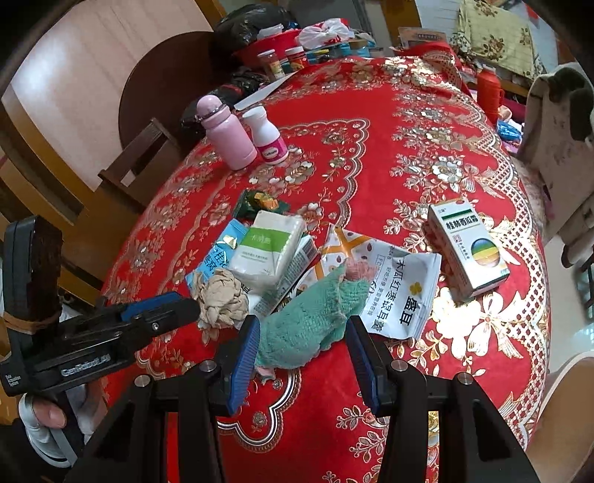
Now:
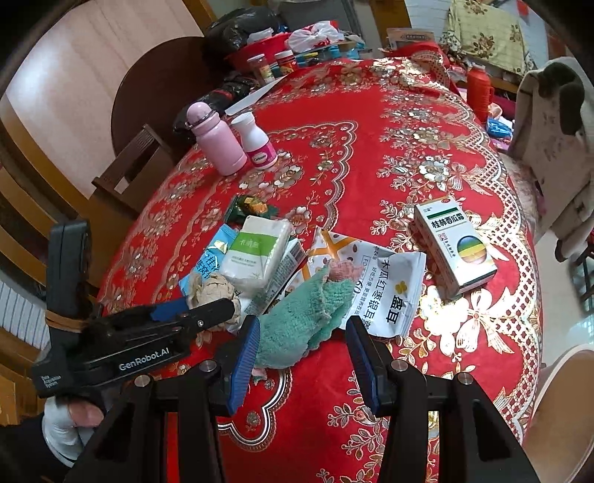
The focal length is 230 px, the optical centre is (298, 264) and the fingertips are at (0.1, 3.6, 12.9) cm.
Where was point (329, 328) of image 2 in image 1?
[342, 328]
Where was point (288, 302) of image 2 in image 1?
[302, 302]
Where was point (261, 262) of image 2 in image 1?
[272, 258]
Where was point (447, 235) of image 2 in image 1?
[461, 237]
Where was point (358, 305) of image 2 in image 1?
[371, 306]
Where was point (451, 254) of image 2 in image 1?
[465, 256]
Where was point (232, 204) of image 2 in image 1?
[242, 199]
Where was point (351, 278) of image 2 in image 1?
[366, 278]
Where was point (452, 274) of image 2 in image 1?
[465, 277]
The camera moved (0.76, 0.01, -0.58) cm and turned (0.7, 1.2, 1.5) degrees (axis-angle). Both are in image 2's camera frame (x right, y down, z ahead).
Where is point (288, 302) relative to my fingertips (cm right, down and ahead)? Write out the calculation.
In image 1: (302, 302)
Lens distortion: small
With the camera's turn undone = (302, 302) rotated by (-0.7, -1.2, -1.5) degrees = (298, 305)
Parallax in x = 298 − 288 = 10 px
Pixels from centre = 298 − 298 = 0 px
Depth = (focal length × move right − pixels from centre × move ahead) ÷ parallax = (230 × 0.76 − 0 × (-0.58)) ÷ 10 = (174.8 − 0) ÷ 10 = 174.8 ÷ 10 = 17.5 cm
Right of the camera = (x − centre x) × depth ÷ focal length = (288 − 298) × 17.5 ÷ 230 = -0.8 cm
Down from the camera = (y − centre y) × depth ÷ focal length = (302 − 264) × 17.5 ÷ 230 = 2.9 cm
Offset = (right, down, depth) − fingertips = (-0.8, 2.9, 17.5) − (0.1, 3.6, 12.9) = (-0.9, -0.7, 4.6) cm
If I closed now, would that point be between the fingertips? no
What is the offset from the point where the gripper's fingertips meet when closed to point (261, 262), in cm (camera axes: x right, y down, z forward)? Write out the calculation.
In image 1: (272, 258)
Lens distortion: small
With the camera's turn undone = (272, 258) rotated by (-0.7, -1.2, -1.5) degrees = (267, 262)
Parallax in x = 267 − 261 = 6 px, too small to triangulate
Depth by eye ≈ 21.4 cm
Right of the camera = (x − centre x) × depth ÷ focal length = (261 − 298) × 21.4 ÷ 230 = -3.4 cm
Down from the camera = (y − centre y) × depth ÷ focal length = (262 − 264) × 21.4 ÷ 230 = -0.2 cm
Offset = (right, down, depth) − fingertips = (-3.4, -0.2, 21.4) − (0.1, 3.6, 12.9) = (-3.5, -3.8, 8.5) cm
If I closed now, would that point be between the fingertips? no
